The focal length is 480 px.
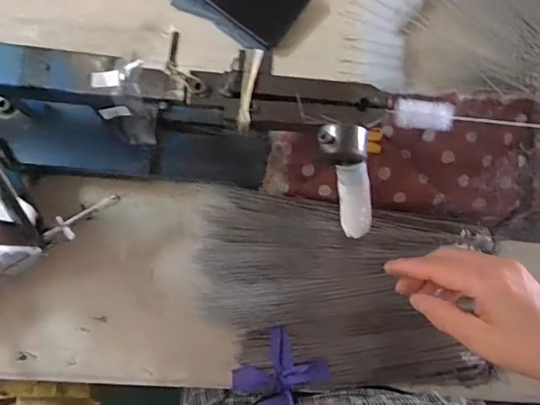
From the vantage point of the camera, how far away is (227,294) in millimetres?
467

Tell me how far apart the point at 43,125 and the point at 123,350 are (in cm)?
22.2

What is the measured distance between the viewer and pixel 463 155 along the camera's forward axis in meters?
0.451

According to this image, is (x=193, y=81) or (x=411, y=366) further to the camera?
(x=411, y=366)

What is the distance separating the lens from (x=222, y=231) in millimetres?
471

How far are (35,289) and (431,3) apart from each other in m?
0.496

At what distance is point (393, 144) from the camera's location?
1.487 ft

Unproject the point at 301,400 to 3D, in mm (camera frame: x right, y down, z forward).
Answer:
(30, 190, 463)

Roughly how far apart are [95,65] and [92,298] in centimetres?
23.9

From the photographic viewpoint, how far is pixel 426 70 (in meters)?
0.522

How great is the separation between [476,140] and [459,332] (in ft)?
0.648

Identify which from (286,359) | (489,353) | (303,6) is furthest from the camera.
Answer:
(303,6)

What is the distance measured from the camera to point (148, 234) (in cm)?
48.3

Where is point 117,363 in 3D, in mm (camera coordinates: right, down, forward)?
(-144, 152, 455)

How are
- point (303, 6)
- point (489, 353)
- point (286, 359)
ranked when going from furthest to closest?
point (303, 6)
point (286, 359)
point (489, 353)

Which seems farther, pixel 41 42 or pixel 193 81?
pixel 41 42

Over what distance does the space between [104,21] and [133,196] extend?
18.7 cm

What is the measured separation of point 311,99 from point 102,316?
291mm

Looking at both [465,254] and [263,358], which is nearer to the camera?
[465,254]

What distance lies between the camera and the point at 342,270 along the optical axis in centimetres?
46.9

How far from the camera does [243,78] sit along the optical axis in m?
0.337

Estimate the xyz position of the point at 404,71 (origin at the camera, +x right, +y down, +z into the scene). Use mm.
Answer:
(143, -138, 509)

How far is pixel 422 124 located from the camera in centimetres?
36.0
